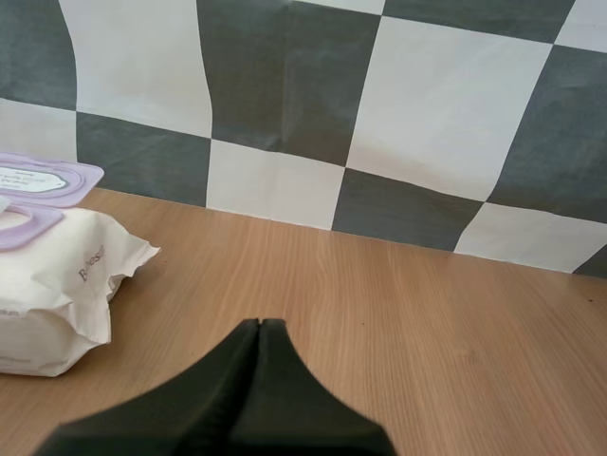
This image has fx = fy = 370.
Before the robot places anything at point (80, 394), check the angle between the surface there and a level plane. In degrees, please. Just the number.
0
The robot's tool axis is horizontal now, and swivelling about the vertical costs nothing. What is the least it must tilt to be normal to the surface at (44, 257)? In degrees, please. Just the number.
81
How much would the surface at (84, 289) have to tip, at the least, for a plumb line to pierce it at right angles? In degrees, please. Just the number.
59
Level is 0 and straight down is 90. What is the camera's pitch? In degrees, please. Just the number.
31
